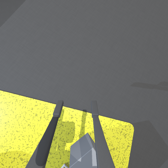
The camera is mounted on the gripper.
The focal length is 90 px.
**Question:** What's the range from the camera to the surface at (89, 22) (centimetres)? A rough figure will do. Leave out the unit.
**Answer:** 23

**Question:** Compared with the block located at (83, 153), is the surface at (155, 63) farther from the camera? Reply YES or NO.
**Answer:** YES

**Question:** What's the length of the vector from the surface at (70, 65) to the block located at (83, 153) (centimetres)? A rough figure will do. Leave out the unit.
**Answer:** 17

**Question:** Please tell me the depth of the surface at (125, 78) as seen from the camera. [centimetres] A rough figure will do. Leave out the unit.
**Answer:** 22

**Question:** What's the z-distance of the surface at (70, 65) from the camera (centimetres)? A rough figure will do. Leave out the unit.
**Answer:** 21

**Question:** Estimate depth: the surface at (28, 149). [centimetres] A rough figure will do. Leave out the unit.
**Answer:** 18

